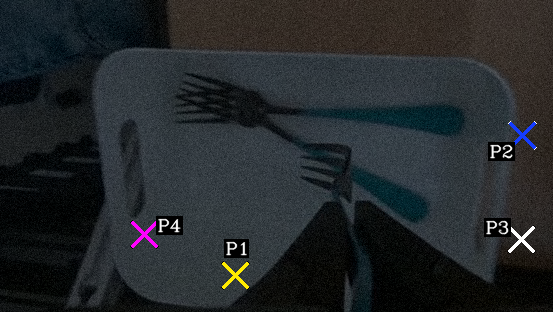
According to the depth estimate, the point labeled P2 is 23.7cm from the camera.
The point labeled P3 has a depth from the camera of 25.5cm.
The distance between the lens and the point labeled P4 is 25.9cm.
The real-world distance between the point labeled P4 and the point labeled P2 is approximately 22.8cm.
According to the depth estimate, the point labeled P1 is 25.0cm from the camera.
